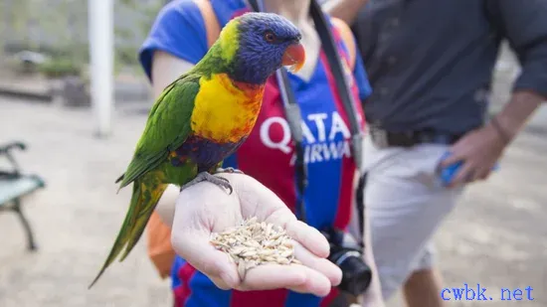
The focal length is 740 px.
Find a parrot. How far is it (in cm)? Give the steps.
Pixel: (204, 117)
Opposite edges: (89, 286), (281, 16)
Apparent span = √((281 - 89)² + (286 - 16)²) = 331 px
Real span ≈ 26.7 cm
Depth = focal length × real span / apparent span = 740 × 26.7 / 331 = 59.7 cm
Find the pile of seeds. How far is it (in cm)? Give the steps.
Pixel: (255, 244)
Opposite edges: (211, 239), (293, 249)
Apparent span = √((293 - 211)² + (249 - 239)²) = 83 px
Real span ≈ 6.9 cm
Depth = focal length × real span / apparent span = 740 × 6.9 / 83 = 61.5 cm
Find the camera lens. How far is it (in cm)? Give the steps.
Pixel: (354, 273)
Opposite edges: (348, 252), (360, 294)
Apparent span = √((360 - 348)² + (294 - 252)²) = 44 px
Real span ≈ 4.9 cm
Depth = focal length × real span / apparent span = 740 × 4.9 / 44 = 82.4 cm
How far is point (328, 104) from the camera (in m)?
0.805
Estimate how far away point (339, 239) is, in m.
0.862
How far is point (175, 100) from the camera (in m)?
0.599
